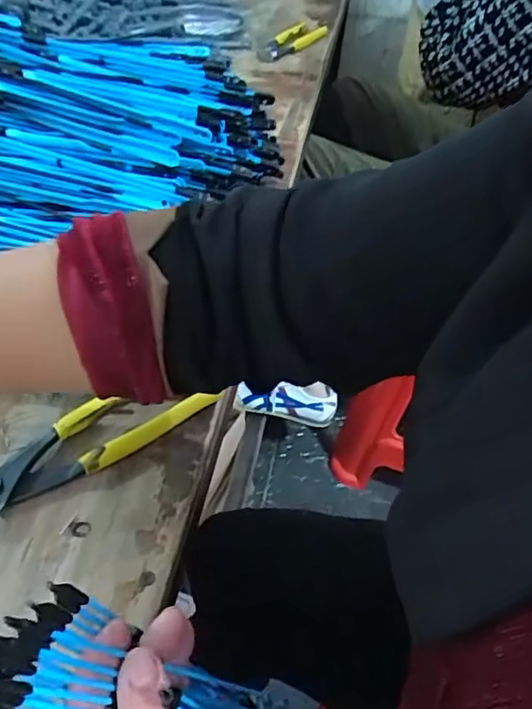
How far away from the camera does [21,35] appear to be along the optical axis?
493 millimetres

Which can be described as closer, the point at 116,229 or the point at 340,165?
the point at 116,229

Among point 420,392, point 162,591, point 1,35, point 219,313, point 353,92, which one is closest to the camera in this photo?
point 420,392

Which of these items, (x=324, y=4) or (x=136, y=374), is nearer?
(x=136, y=374)

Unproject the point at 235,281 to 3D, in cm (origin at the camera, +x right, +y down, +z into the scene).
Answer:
(-1.3, -3.2, 25.3)

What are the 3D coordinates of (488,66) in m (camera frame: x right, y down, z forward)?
(0.276, -0.354, 0.717)

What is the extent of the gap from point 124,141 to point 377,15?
1157 mm

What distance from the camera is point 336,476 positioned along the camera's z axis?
1255mm

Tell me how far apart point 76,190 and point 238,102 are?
167 mm

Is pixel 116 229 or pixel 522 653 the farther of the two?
pixel 116 229

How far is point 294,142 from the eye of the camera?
683 mm

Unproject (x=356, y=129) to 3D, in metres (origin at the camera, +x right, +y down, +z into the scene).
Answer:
(0.155, -0.381, 0.984)

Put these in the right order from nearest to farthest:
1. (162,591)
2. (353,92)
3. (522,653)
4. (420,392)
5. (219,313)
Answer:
(522,653) < (420,392) < (219,313) < (162,591) < (353,92)

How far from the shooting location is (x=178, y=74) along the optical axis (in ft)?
1.607

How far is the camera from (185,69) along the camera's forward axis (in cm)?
49.7

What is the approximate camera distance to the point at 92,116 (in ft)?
1.468

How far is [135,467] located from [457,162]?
251 mm

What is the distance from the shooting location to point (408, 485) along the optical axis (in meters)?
0.226

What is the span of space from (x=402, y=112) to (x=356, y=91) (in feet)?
0.309

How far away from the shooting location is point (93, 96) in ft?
1.482

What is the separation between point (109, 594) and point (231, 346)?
0.151 metres

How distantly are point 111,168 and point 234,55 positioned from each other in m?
0.497

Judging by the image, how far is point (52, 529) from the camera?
0.325 meters
